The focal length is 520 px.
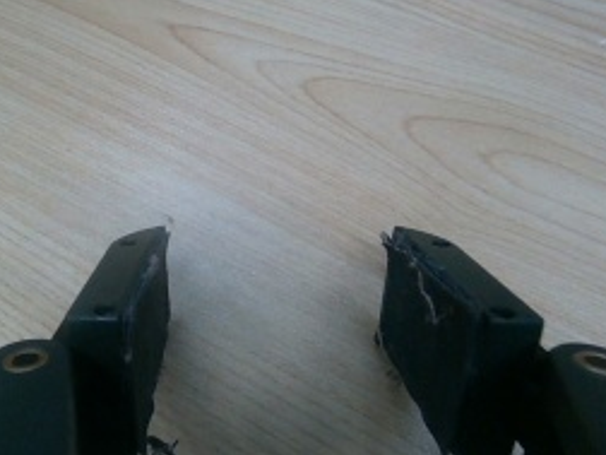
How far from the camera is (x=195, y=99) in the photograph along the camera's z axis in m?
0.147

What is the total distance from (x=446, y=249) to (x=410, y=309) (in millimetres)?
12

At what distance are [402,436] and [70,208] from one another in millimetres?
92

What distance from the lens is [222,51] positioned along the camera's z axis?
0.158m

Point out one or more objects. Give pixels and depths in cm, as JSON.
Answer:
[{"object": "wooden table", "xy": [78, 78], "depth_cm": 14.7}]

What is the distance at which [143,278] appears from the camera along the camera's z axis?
79 mm

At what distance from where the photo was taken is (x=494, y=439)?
0.073 meters

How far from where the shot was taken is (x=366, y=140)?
5.74 inches

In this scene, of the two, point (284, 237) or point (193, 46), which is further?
point (193, 46)

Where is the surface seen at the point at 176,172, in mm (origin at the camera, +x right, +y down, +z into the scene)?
(-33, -14, 134)

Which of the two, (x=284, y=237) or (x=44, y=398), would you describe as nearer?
(x=44, y=398)

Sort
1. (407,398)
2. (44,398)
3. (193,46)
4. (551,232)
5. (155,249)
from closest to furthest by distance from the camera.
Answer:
(44,398), (155,249), (407,398), (551,232), (193,46)

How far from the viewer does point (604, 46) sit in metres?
0.174

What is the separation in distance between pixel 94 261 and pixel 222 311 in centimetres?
3.3

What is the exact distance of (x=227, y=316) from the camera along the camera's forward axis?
0.115 m

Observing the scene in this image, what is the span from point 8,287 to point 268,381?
63mm

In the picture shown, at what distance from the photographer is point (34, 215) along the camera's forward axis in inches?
4.80

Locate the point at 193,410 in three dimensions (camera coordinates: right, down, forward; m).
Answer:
(-0.022, 0.037, 0.103)
